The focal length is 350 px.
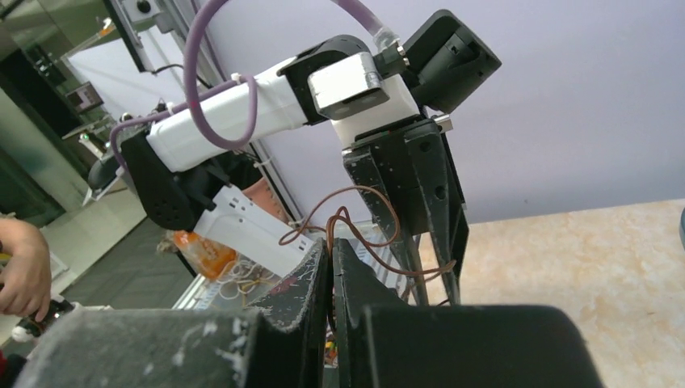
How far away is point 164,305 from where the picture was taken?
7.490ft

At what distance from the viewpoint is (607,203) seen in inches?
24.54

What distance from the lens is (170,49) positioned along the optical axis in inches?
27.43

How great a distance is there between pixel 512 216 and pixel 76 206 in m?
4.887

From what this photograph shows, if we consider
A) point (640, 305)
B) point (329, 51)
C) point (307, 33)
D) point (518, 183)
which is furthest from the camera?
point (518, 183)

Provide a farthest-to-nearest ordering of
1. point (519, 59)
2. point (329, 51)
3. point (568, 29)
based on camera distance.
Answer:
1. point (519, 59)
2. point (568, 29)
3. point (329, 51)

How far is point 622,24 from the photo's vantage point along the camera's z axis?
47.6 centimetres

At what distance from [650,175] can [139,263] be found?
3404 millimetres

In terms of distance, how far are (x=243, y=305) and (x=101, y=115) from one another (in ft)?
10.444

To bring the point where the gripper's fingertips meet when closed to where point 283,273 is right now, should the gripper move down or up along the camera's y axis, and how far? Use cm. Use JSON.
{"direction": "down", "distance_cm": 8.1}

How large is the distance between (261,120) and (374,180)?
0.144m

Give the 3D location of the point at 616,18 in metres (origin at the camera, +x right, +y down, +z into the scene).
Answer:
(0.376, -0.244, 0.474)

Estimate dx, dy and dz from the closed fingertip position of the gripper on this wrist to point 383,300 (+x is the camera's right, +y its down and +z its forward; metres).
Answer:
(0.013, 0.004, -0.067)

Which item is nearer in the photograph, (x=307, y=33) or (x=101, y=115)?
(x=307, y=33)

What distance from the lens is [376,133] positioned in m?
0.247

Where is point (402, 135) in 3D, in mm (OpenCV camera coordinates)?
(40, -40, 232)

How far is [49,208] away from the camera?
4.007 meters

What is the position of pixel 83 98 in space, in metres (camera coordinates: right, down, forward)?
(-2.233, -0.845, 2.973)

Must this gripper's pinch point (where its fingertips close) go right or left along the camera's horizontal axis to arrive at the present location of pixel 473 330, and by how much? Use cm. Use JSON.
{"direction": "right", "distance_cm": 1.6}

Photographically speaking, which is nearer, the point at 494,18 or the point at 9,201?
the point at 494,18

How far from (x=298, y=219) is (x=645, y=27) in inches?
28.29

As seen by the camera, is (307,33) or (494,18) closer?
(494,18)

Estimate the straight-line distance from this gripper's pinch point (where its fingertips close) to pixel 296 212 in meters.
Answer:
0.723

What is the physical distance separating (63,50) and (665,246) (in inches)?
179.38

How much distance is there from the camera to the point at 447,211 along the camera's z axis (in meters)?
0.234

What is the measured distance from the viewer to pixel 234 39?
25.79 inches

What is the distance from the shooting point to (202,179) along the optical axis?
41.9cm
